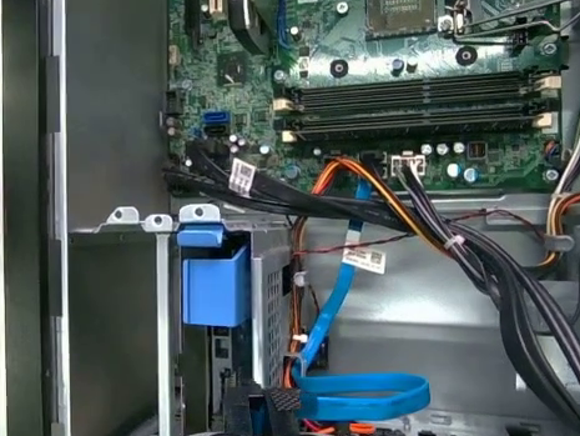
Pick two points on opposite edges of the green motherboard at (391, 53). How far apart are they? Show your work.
True size ≈ 24.6 cm
Opposite edges: (169, 53), (564, 53)
Size in the image = 564 - 169 = 395 px
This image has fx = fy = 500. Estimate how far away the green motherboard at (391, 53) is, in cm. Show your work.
Distance from the camera = focal length · true size / size in the image = 500 · 24.6 / 395 = 31.1 cm
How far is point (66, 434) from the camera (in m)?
0.205
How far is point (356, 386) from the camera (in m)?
0.218
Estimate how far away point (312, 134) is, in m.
0.302
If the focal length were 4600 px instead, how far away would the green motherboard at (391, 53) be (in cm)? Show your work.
Distance from the camera = focal length · true size / size in the image = 4600 · 24.6 / 395 = 286.5 cm
